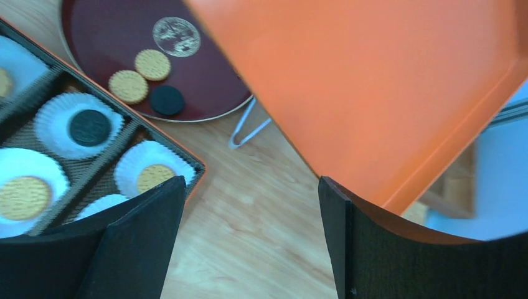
[request] How far sideways must you move the gripper to be aligned with the tan cookie at x=150, y=62 in cm? Answer in a sentence.
[reply] Measured sideways from the fingers, the position of the tan cookie at x=150, y=62 is 15.4 centimetres to the left.
[request] Align with the black cookie at x=90, y=126: left or right? Answer in a sentence.
[reply] To line up with the black cookie at x=90, y=126, the gripper must shift left.
[request] In which lateral direction, left or right, does the dark red plate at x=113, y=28 sit relative to the gripper? Answer in a sentence.
[reply] With the gripper as reference, the dark red plate sits to the left.
[request] left shift needed to align gripper with the golden cookie at x=26, y=191?
[reply] yes
